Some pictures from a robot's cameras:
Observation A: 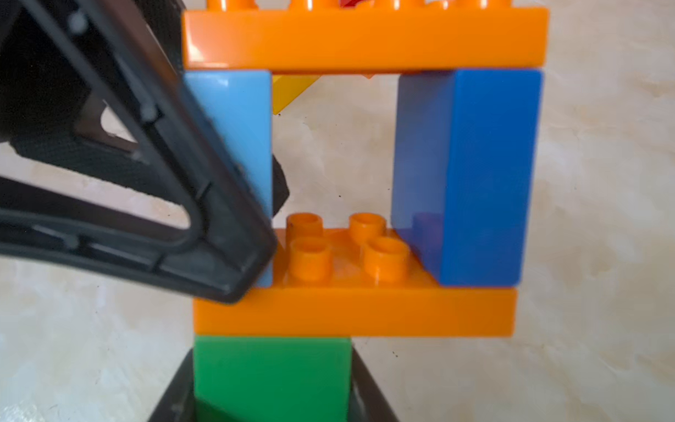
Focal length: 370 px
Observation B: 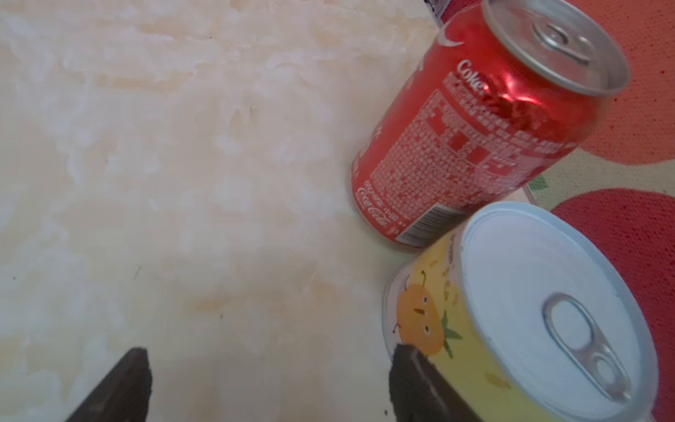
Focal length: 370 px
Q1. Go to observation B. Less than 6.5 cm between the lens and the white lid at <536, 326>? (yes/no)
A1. No

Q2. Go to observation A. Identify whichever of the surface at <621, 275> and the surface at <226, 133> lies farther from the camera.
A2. surface at <621, 275>

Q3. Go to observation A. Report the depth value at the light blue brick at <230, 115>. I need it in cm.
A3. 5.9

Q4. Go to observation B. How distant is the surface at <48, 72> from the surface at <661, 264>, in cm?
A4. 40.7

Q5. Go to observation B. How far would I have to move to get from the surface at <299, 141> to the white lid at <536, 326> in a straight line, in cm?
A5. 14.5

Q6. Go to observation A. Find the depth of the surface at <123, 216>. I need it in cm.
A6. 5.5

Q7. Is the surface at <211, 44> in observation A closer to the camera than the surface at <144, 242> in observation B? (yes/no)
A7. Yes

